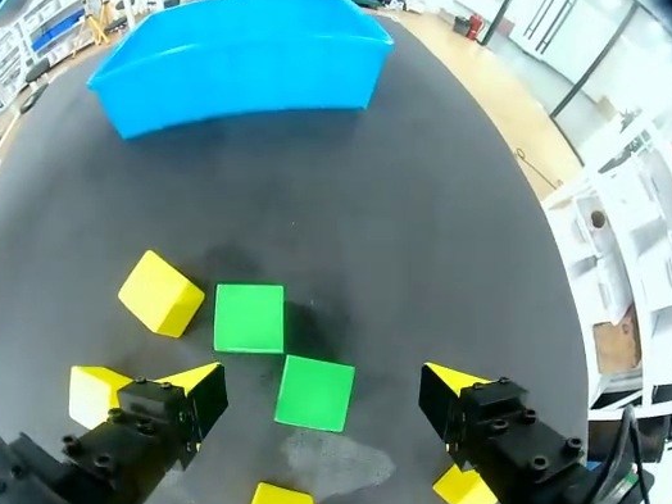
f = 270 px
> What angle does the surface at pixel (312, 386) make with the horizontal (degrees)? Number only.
1
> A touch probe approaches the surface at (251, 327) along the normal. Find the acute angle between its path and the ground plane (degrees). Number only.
89
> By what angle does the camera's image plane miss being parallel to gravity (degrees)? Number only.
66
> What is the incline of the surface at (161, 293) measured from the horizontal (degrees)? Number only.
4
